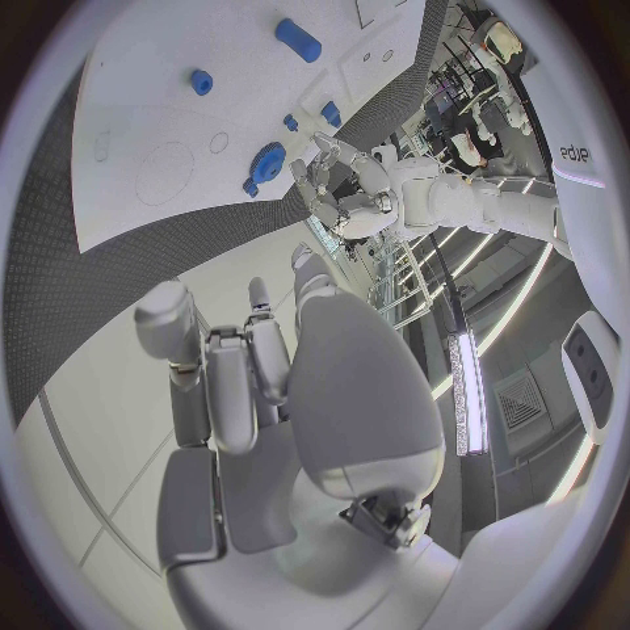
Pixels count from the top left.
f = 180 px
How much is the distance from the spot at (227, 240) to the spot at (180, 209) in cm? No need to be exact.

18 cm

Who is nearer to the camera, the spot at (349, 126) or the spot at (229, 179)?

the spot at (229, 179)

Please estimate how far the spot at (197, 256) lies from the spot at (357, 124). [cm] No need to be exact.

42 cm

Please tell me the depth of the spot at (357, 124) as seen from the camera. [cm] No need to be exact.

31 cm

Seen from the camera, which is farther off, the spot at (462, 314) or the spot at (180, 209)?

the spot at (462, 314)

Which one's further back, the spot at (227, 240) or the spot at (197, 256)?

the spot at (227, 240)

